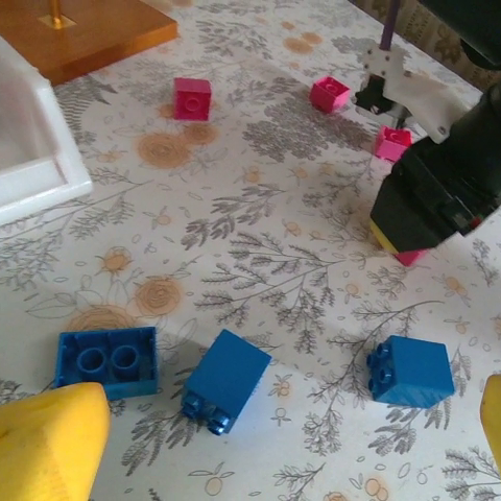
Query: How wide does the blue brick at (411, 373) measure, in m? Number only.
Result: 0.050
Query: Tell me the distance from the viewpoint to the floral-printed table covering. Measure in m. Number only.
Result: 0.312
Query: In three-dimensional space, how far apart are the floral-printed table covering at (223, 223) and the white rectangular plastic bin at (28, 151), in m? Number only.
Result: 0.148
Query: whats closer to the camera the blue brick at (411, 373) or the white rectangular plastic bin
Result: blue brick
